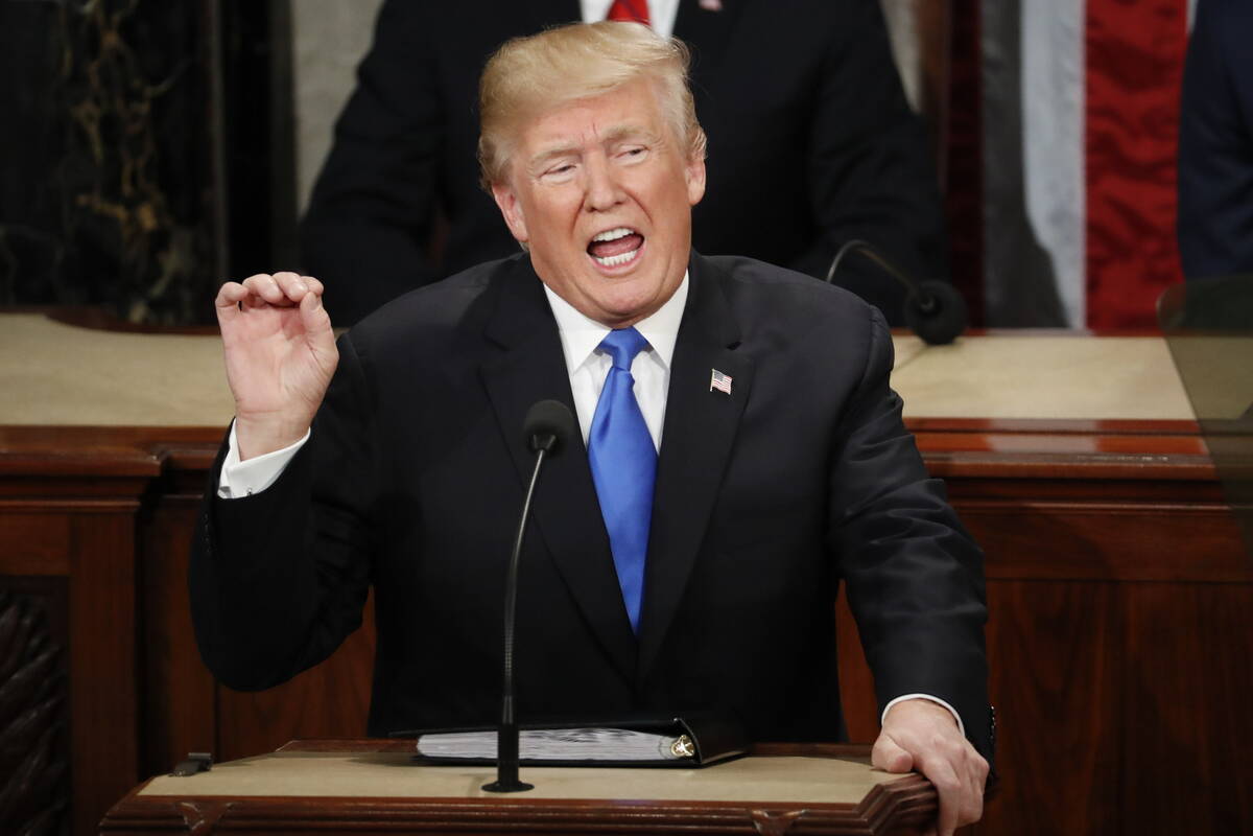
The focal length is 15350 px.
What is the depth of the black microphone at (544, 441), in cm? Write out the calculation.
Edges: (551, 400), (507, 794)
Actual span across the line of sight ≈ 36.4 cm
Span in pixels = √((551 − 507)² + (794 − 400)²) = 396 px
Depth = focal length × actual span / span in pixels = 15350 × 36.4 / 396 = 1411.0 cm
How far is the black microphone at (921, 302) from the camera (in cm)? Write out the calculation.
Edges: (837, 250), (964, 330)
Actual span across the line of sight ≈ 15.0 cm
Span in pixels = √((964 − 837)² + (330 − 250)²) = 150 px
Depth = focal length × actual span / span in pixels = 15350 × 15.0 / 150 = 1535.0 cm
